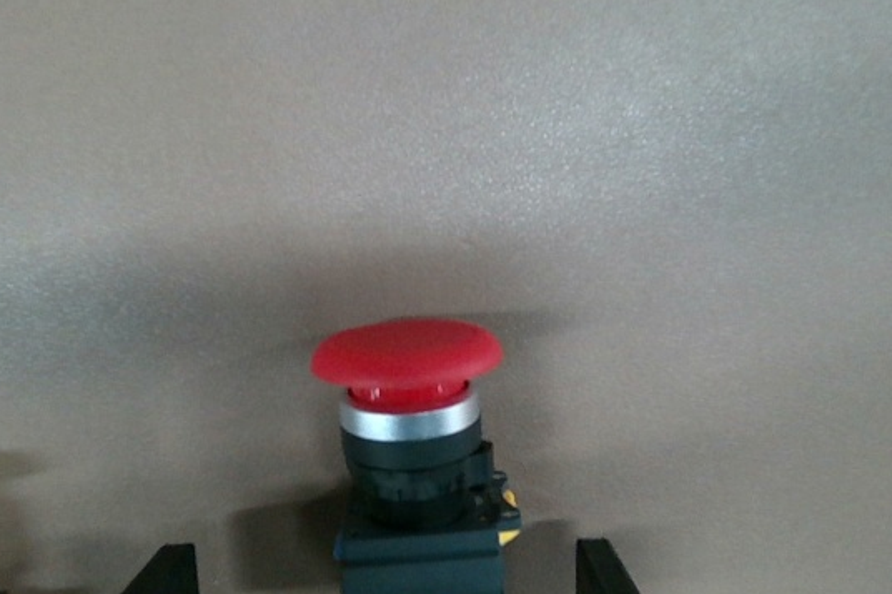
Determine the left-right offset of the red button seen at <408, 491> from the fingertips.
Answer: right 0.6 centimetres
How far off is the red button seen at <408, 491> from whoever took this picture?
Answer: approximately 12.8 centimetres
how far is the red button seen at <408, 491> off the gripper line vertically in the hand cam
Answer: up 2.9 centimetres
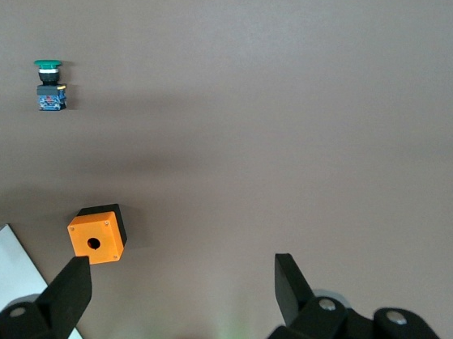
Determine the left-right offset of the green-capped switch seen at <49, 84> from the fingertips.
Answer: left 22.9 centimetres
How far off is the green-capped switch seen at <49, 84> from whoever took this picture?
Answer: approximately 48.9 centimetres
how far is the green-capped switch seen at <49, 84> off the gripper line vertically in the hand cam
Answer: up 11.8 centimetres
